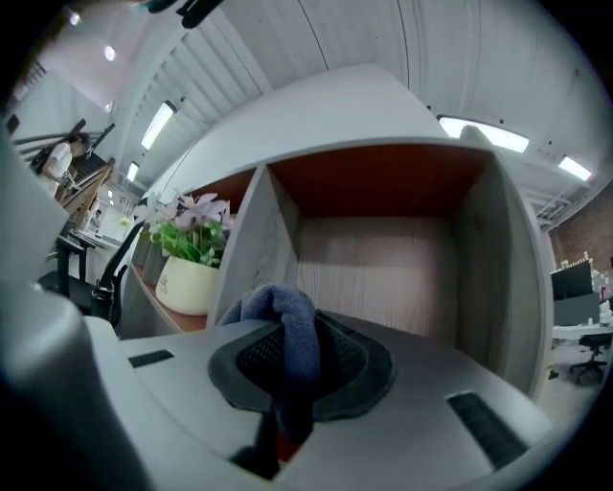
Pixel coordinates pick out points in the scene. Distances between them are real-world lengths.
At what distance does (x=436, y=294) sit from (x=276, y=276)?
0.708 ft

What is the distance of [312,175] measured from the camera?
162mm

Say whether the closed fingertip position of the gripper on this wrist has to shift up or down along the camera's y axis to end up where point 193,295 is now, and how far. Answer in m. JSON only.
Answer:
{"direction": "down", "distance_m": 0.024}

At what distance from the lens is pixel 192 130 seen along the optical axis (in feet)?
4.828

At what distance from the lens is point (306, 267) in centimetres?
23.4

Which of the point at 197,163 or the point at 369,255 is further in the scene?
the point at 197,163

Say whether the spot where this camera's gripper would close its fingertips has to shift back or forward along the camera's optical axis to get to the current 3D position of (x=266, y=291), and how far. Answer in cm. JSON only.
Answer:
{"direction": "back", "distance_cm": 1.8}

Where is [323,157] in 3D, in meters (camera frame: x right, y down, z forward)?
(0.016, -0.084, 0.135)

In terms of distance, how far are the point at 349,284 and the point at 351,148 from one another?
0.558 feet

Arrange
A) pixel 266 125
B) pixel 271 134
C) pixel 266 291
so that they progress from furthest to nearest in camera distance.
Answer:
1. pixel 266 125
2. pixel 271 134
3. pixel 266 291

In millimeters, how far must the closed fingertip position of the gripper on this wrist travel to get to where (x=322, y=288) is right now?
111

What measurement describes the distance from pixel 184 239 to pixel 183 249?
2.3cm

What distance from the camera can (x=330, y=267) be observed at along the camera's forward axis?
21.9 cm

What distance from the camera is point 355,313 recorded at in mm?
181

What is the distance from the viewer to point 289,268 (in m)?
0.217

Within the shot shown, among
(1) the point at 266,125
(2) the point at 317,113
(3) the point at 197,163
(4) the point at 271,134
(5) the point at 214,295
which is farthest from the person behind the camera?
(3) the point at 197,163

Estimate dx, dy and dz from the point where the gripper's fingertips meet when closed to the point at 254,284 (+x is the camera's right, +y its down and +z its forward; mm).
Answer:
(-49, -8, 39)

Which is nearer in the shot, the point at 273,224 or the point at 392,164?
the point at 392,164

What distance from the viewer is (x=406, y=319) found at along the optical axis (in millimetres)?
153

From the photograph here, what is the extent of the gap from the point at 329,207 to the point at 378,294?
0.147 metres

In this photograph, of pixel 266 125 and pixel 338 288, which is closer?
pixel 338 288

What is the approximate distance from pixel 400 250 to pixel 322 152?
0.167 meters

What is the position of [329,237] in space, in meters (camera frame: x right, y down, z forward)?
(0.038, -0.007, 0.238)

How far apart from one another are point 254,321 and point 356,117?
541 mm

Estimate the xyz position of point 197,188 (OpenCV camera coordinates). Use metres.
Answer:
(-0.198, -0.096, 0.218)

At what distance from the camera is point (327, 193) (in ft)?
0.619

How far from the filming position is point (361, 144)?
11.3 cm
